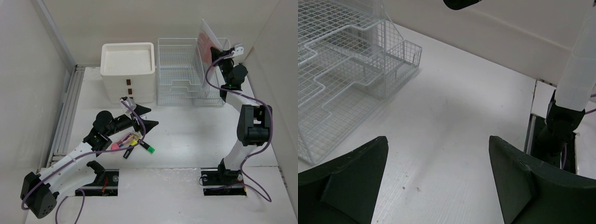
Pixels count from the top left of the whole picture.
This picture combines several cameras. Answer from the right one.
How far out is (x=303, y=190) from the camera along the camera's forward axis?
62 mm

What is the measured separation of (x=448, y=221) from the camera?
36.1cm

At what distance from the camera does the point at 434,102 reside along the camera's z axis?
1.852 feet

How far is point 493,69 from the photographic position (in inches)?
29.23

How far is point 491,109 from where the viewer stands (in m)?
0.592

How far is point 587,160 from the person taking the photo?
20.78 inches

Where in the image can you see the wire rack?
[325, 66]

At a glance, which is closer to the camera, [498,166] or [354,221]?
[354,221]

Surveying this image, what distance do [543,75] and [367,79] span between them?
579 mm

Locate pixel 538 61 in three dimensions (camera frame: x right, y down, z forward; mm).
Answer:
(309, -170, 714)

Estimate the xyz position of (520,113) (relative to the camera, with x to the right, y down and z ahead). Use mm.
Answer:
(210, 5, 604)

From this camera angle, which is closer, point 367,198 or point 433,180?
point 367,198

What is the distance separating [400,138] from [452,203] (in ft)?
0.581

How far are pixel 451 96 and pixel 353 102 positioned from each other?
25.8 centimetres

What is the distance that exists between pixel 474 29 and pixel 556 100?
0.419 meters

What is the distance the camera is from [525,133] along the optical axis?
1.811 ft

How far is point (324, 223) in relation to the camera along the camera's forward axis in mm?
72

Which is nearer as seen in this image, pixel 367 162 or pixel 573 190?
pixel 573 190
